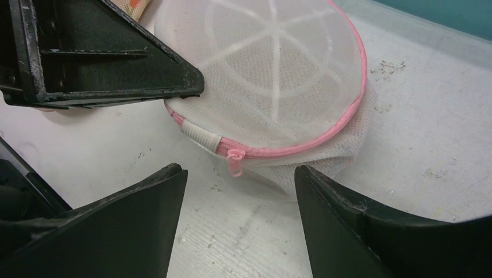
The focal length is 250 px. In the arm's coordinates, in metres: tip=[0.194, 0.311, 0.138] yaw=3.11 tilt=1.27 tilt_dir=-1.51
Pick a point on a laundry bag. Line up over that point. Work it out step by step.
Laundry bag: pixel (277, 117)
Going straight down, the gripper lands at: (274, 200)
Offset right in the picture ≈ 0.024 m
Offset up in the picture ≈ 0.034 m
Picture right, in the arm's axes = (cos(yaw), sin(yaw)) = (cos(3.11), sin(3.11)) = (-1.000, 0.032)
Picture up, in the arm's axes = (-sin(yaw), cos(yaw)) = (-0.032, -1.000)
Move = offset right × picture right + offset up × picture up = 0.024 × (-1.000, 0.032) + 0.034 × (-0.032, -1.000) = (-0.025, -0.033) m
Target = tip + move = (0.194, 0.311) + (-0.025, -0.033) = (0.169, 0.278) m
Length of the move = √((-0.025)² + (-0.033)²) = 0.041 m
Lined up to begin with (within 0.02 m)? 0.041 ≥ 0.02, so no
